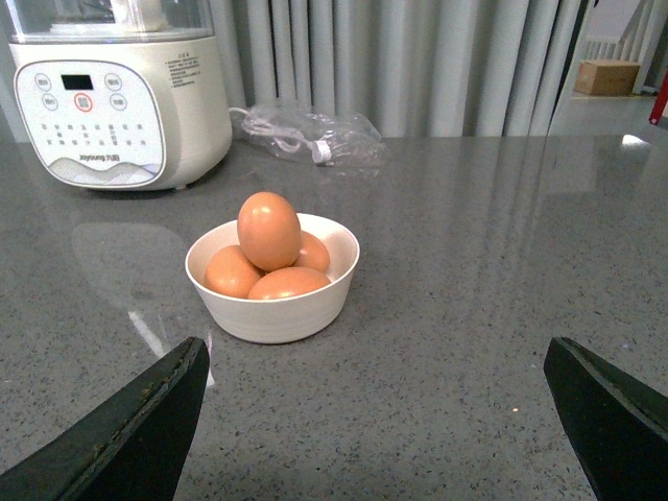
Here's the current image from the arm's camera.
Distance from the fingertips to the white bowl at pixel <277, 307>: 15 cm.
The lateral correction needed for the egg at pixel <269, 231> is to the left.
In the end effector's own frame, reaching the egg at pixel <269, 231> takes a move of 5 cm to the left, 5 cm down and 16 cm forward.
